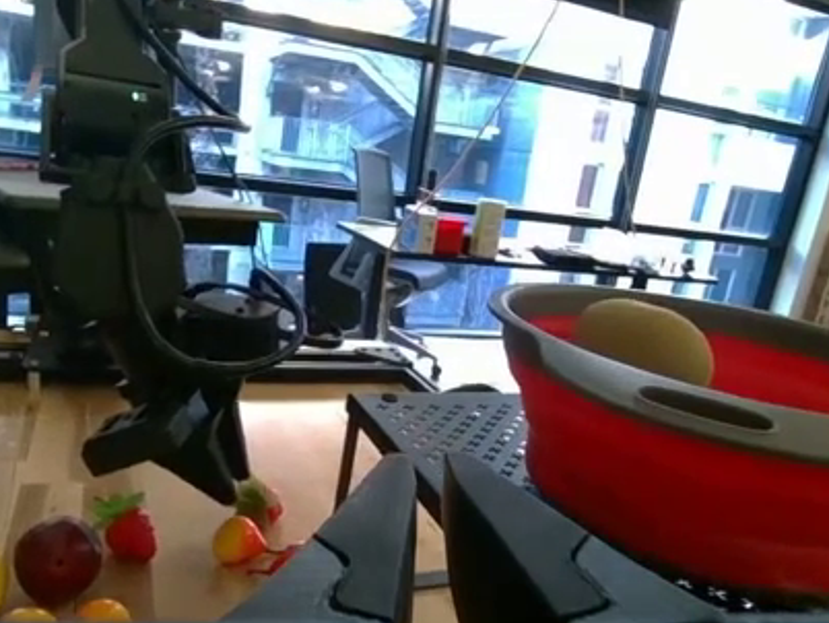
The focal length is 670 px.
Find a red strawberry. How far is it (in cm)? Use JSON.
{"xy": [120, 514], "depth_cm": 43.4}
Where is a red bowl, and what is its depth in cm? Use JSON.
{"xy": [757, 481], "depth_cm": 18.7}
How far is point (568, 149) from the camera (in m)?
3.790
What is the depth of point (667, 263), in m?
3.311
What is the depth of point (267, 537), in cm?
47.8
